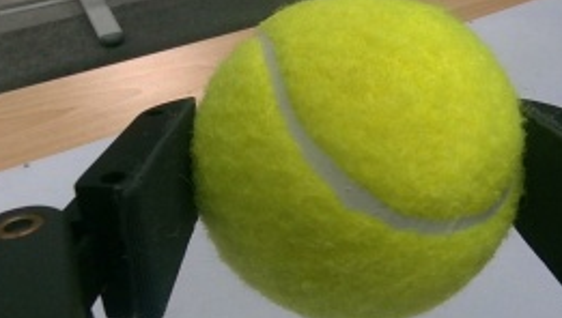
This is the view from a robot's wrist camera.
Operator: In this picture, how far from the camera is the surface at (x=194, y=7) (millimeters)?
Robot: 1652
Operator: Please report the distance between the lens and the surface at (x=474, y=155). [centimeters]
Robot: 6.3
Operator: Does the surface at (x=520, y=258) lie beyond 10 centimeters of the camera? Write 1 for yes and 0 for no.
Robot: 1
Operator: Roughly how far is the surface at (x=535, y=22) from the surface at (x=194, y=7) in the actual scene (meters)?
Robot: 1.367
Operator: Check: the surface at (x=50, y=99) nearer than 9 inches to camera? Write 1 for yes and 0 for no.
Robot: 0
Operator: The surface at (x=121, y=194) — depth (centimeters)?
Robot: 7.2
